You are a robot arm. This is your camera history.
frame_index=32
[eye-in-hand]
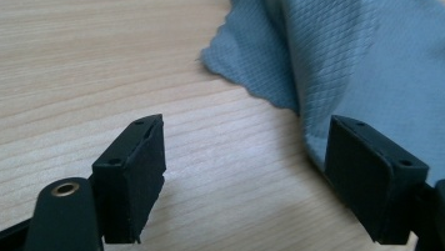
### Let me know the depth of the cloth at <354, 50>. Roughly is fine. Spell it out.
Eleven centimetres.

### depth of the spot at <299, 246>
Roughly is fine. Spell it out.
Eleven centimetres.

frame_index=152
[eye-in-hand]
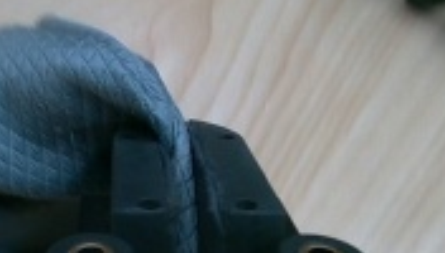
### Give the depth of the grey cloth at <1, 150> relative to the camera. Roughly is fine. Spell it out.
Ten centimetres.

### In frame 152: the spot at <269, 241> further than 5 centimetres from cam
Yes.

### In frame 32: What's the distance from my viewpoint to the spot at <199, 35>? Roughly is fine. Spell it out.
Seventeen centimetres.

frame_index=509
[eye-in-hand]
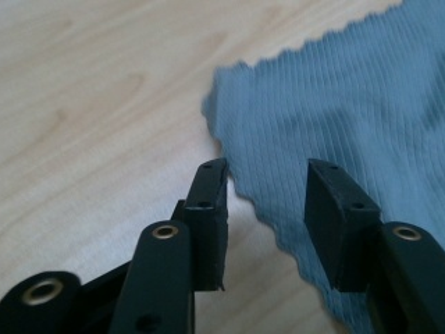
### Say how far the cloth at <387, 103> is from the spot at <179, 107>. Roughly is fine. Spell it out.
Ten centimetres.

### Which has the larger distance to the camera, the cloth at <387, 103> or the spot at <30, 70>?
The spot at <30, 70>.

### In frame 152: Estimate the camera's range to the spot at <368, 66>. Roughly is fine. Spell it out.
Twenty-four centimetres.

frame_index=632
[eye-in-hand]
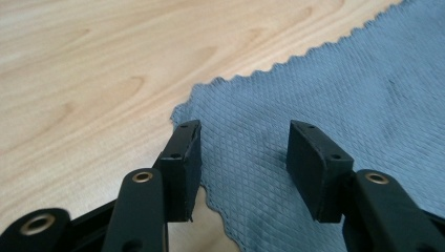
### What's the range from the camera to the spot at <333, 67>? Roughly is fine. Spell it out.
Fourteen centimetres.

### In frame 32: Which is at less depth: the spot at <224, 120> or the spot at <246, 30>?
The spot at <224, 120>.

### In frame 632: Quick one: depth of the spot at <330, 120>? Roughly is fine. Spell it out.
Twelve centimetres.

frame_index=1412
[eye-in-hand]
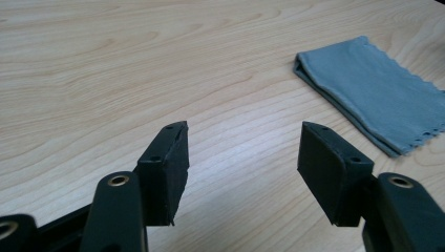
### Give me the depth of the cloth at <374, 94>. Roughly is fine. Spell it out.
Twenty centimetres.

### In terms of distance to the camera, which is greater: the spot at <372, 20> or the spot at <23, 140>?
The spot at <372, 20>.

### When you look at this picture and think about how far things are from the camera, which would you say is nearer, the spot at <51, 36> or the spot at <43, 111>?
The spot at <43, 111>.

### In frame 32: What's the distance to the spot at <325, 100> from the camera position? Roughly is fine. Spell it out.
Twelve centimetres.

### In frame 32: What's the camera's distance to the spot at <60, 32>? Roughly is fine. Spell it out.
Sixteen centimetres.

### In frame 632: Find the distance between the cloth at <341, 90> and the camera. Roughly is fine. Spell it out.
Thirteen centimetres.

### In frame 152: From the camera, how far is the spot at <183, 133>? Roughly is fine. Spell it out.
Ten centimetres.

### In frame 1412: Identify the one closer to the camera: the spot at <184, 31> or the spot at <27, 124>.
The spot at <27, 124>.

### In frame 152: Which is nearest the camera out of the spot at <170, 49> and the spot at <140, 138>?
The spot at <140, 138>.

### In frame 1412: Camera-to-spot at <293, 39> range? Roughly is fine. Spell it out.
Twenty-six centimetres.

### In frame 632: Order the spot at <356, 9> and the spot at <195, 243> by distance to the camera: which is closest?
The spot at <195, 243>.

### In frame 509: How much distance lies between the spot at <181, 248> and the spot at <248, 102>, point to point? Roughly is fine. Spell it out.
Nine centimetres.

